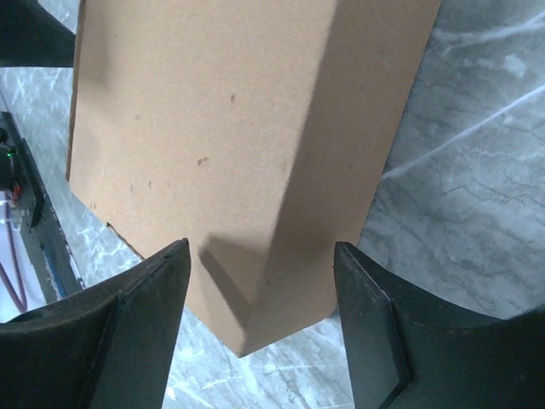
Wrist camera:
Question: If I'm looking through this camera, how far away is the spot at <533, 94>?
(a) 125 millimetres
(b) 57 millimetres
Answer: a

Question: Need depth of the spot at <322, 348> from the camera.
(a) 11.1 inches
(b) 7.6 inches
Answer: b

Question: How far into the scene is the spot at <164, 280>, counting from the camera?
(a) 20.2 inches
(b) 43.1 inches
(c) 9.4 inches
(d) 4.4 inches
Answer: d

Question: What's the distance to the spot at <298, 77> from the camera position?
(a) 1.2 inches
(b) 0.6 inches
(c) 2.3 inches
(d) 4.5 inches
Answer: d

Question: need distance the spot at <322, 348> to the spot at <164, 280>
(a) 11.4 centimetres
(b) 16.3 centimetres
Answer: a

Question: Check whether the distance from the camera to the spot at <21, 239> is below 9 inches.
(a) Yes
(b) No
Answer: b

